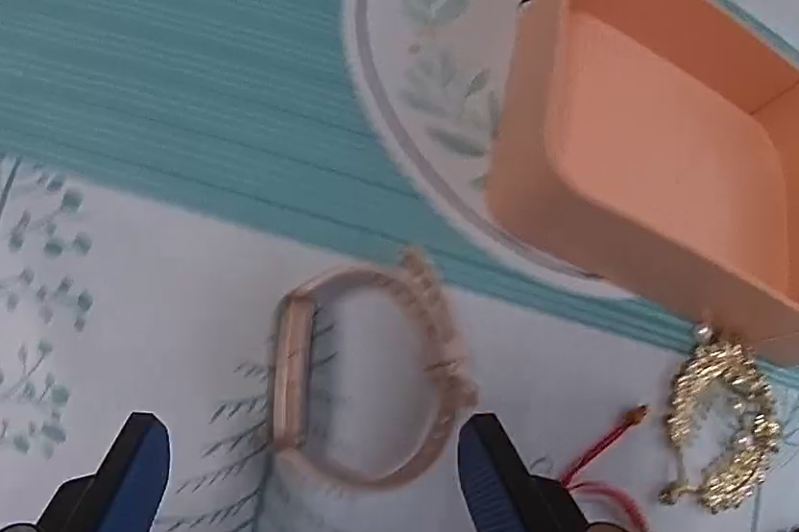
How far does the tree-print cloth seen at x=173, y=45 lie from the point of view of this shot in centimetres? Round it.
19
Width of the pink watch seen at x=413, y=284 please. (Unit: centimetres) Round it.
6
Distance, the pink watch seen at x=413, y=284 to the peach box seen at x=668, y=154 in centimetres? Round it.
14
